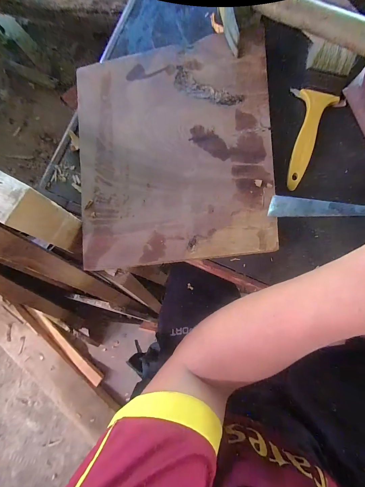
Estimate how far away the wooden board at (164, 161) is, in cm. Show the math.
Opposite edges: (175, 45), (175, 262)
Real size ≈ 24.9 cm
Size in the image = 262 - 45 = 217 px
Focal length ≈ 240 px
Depth = focal length × real size / size in the image = 240 × 24.9 / 217 = 27.5 cm
